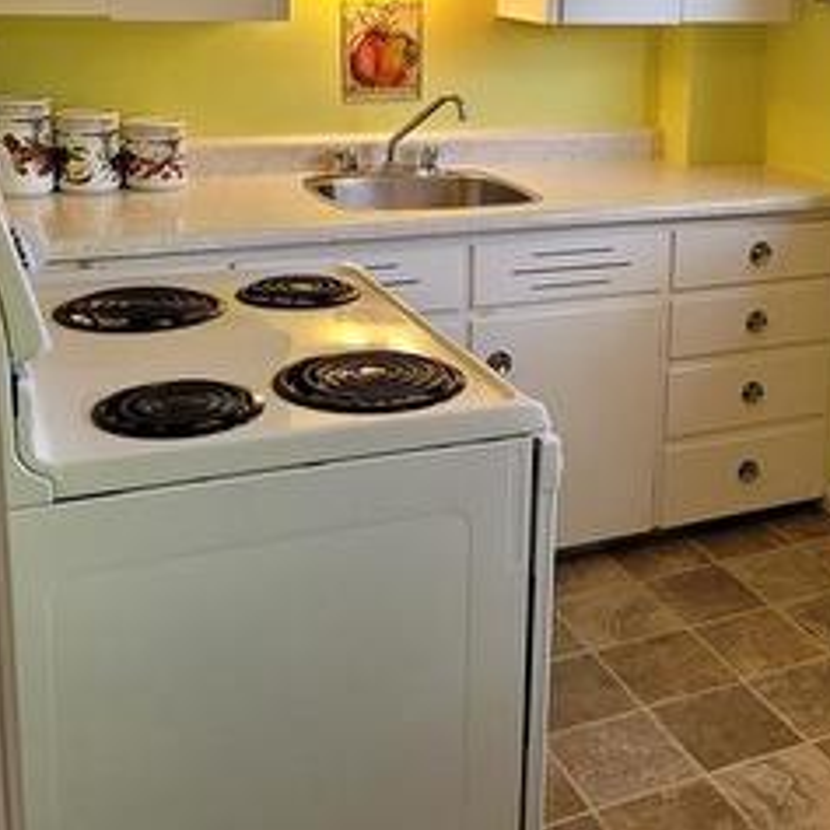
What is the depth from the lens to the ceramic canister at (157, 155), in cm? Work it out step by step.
Edges: (153, 118), (153, 191)
Real size across the line of sight ≈ 17.0 cm
Size in the image = 191 − 118 = 73 px
Focal length ≈ 1290 px
Distance from the camera = focal length × real size / size in the image = 1290 × 17.0 / 73 = 300.4 cm
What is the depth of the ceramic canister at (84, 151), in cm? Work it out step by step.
Edges: (87, 108), (87, 195)
Real size across the line of sight ≈ 19.4 cm
Size in the image = 195 − 108 = 87 px
Distance from the camera = focal length × real size / size in the image = 1290 × 19.4 / 87 = 287.7 cm
